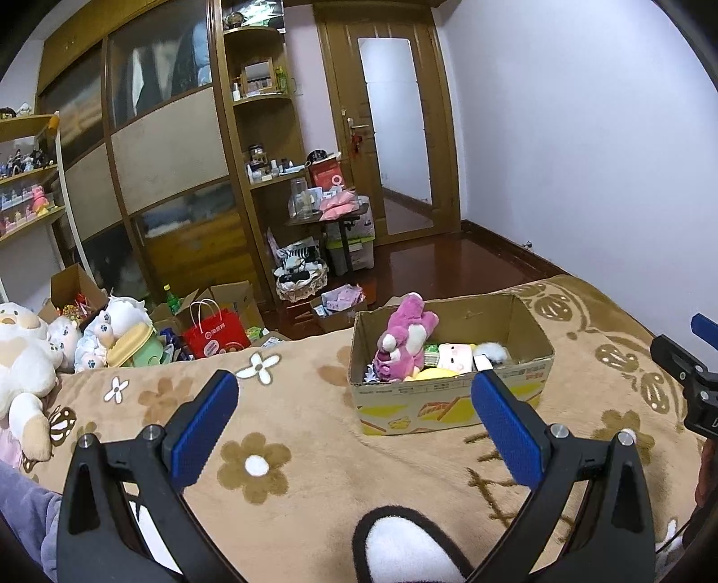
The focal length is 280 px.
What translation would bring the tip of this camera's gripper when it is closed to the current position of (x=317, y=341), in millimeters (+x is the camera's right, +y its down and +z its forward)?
(-73, 59, 399)

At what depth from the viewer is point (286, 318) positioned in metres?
1.369

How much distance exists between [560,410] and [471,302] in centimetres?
21.3

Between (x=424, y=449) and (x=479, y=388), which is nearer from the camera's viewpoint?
(x=479, y=388)

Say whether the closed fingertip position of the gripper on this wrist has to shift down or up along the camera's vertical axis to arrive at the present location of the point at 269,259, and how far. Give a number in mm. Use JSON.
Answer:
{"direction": "up", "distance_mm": 209}

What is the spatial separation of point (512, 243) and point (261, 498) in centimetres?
191.0

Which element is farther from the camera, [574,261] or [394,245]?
[394,245]

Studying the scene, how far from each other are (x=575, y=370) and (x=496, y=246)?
170.8 cm

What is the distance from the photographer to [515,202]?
1.500 m

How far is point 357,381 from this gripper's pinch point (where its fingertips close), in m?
0.197

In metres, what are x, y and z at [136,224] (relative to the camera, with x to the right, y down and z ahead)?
(-1.195, -0.372, 1.131)

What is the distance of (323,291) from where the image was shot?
150.0 centimetres

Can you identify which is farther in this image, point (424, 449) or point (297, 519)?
point (424, 449)

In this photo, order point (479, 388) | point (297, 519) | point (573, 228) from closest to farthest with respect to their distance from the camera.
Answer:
point (479, 388) → point (297, 519) → point (573, 228)

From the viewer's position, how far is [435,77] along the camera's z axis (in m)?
1.558

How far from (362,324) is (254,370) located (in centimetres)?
23.7

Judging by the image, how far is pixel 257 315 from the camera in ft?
4.251

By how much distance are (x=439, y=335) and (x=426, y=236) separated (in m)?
1.928

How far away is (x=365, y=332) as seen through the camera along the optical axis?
0.413 metres

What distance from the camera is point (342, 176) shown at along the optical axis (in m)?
1.790

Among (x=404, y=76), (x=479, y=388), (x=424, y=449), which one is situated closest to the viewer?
(x=479, y=388)

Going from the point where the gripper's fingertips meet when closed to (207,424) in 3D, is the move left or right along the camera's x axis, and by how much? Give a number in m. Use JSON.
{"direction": "left", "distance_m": 0.049}

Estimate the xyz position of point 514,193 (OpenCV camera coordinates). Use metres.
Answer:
(1.022, -0.640, 1.492)

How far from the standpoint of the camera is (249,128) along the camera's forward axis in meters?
1.231

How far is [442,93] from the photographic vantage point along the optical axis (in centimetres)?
162.8

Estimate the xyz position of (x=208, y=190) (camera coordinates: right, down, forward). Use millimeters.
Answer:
(-760, -529, 1221)

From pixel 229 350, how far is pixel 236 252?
1.952 ft
